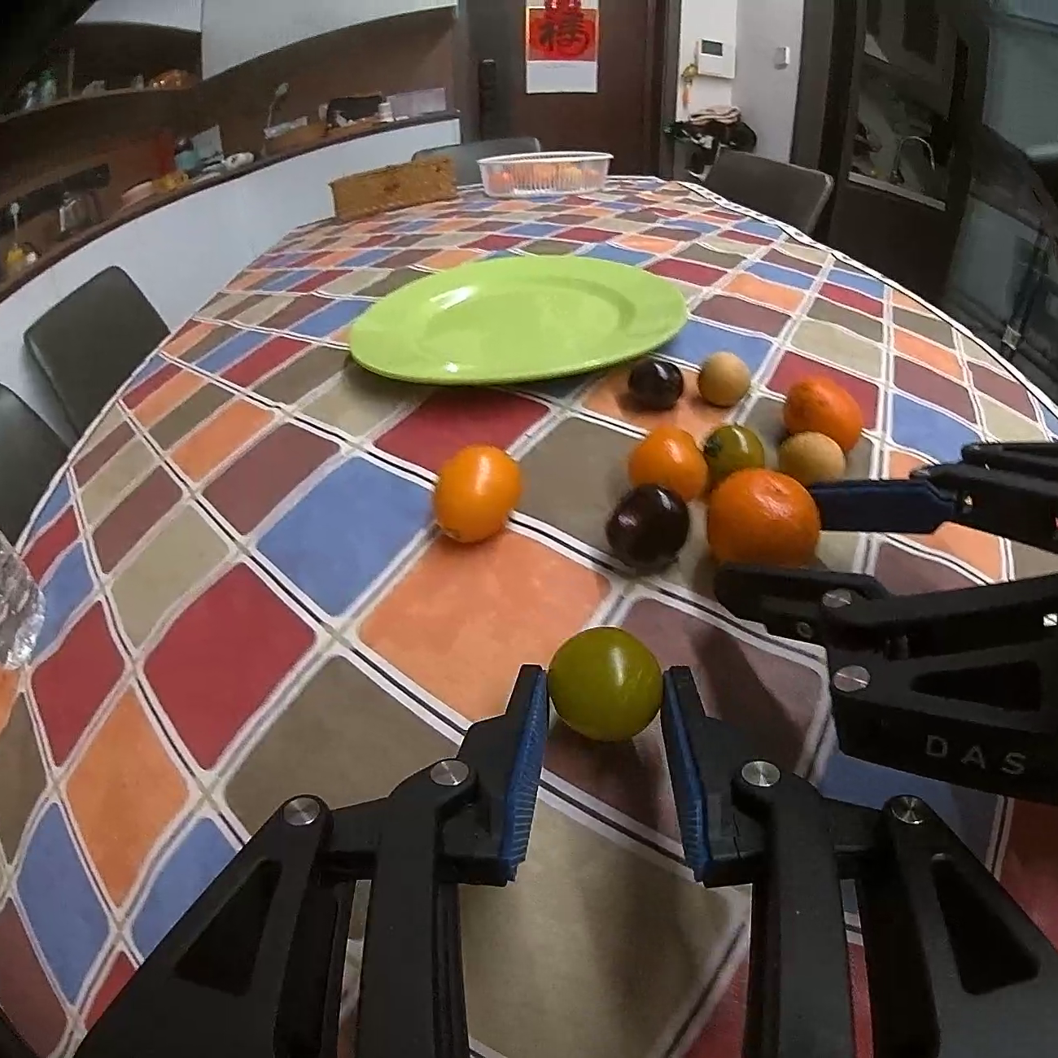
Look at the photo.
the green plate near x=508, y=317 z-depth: 0.310 m.
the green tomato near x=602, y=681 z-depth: 0.111 m.
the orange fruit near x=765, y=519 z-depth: 0.151 m.
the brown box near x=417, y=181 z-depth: 0.729 m.
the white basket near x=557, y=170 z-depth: 0.695 m.
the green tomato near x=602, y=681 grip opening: 0.028 m.
